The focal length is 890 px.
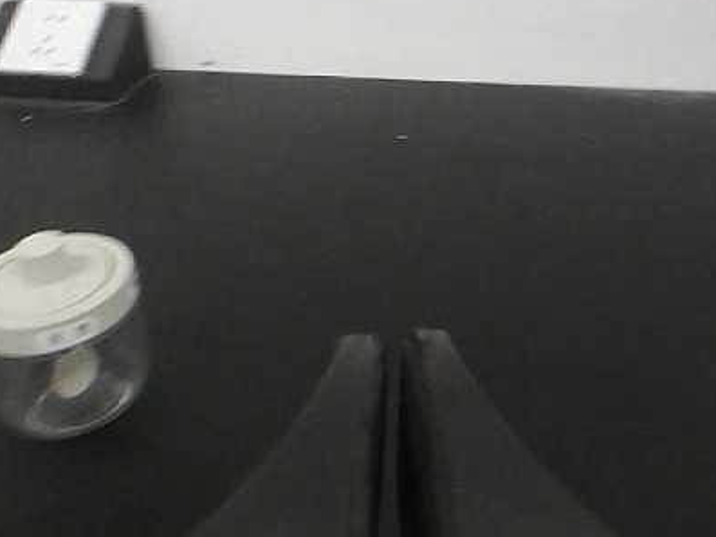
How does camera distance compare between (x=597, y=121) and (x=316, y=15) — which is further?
(x=316, y=15)

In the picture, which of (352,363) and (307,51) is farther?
(307,51)

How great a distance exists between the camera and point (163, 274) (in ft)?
1.987

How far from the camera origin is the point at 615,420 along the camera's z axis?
1.545ft

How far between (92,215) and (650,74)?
1.694ft

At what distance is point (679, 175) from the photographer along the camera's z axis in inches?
26.80

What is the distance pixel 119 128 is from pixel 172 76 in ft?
0.398

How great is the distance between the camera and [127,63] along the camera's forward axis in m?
0.862

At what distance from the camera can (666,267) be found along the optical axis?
1.910 feet

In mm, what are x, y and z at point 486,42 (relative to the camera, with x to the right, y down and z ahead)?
(123, -217, 831)

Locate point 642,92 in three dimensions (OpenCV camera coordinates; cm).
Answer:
(26.8, -16.5, 81.2)

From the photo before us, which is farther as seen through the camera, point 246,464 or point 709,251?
point 709,251

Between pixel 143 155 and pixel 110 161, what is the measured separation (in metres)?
0.026

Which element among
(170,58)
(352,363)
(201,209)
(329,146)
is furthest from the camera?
(170,58)

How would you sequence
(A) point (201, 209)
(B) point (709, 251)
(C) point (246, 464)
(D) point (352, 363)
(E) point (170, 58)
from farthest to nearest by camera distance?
(E) point (170, 58)
(A) point (201, 209)
(B) point (709, 251)
(C) point (246, 464)
(D) point (352, 363)

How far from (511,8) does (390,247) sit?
12.63 inches

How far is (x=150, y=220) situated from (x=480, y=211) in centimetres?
24.4

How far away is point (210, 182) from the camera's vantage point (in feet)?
2.318

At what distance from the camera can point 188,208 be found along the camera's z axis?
0.675m

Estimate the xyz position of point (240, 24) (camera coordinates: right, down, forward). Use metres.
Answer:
(-0.117, -0.244, 0.872)

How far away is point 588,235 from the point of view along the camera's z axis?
61.8cm

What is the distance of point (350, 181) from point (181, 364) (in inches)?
9.14

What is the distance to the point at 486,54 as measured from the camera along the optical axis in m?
0.839
